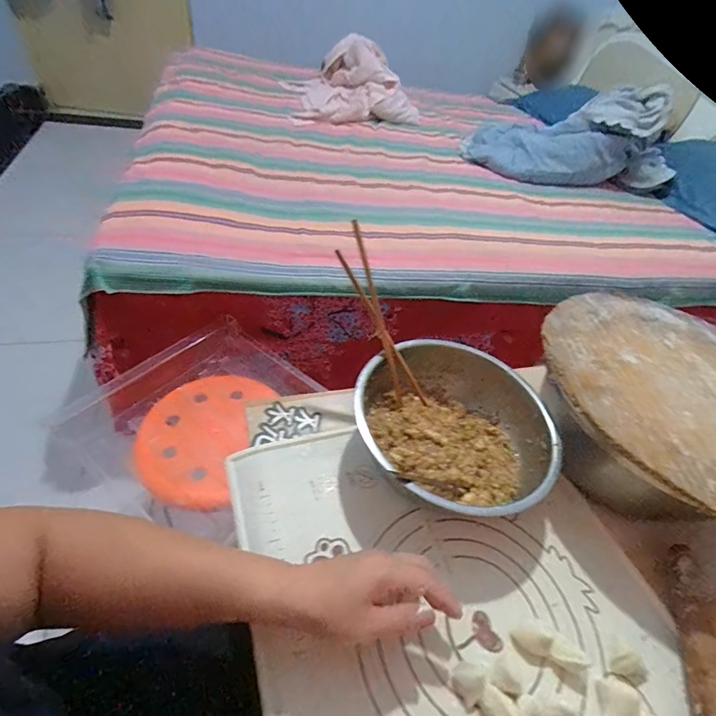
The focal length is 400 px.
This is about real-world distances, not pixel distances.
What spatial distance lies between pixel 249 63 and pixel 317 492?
6.170ft

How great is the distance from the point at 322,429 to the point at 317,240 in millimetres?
535

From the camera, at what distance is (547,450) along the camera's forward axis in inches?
17.50

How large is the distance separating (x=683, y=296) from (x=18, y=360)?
1.881 m

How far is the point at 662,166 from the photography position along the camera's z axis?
4.761ft

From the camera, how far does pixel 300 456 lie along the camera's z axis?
1.525 feet

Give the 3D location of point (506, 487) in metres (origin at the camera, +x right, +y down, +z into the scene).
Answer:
(0.168, 0.148, 0.454)

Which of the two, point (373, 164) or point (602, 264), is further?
point (373, 164)

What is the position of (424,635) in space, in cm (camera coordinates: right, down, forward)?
(6.0, 24.9, 35.8)

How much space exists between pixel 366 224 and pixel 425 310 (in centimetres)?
25.0

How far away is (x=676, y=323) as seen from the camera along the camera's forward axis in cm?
57.9

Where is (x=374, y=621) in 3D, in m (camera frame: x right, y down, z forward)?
(0.012, 0.198, 0.300)

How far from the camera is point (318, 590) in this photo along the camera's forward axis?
1.000 feet

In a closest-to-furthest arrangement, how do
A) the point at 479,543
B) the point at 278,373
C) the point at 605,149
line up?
the point at 479,543, the point at 278,373, the point at 605,149

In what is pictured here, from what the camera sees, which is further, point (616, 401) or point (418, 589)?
point (616, 401)

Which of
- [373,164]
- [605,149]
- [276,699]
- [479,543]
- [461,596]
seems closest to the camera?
[276,699]

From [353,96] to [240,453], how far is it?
5.629ft

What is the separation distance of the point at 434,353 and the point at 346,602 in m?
0.321

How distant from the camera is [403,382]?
0.520m

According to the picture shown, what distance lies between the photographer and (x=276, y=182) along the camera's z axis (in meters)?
1.010

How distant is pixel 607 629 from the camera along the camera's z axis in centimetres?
39.1

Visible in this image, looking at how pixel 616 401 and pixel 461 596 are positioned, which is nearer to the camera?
pixel 461 596

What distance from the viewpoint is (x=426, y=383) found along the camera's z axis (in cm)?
54.8
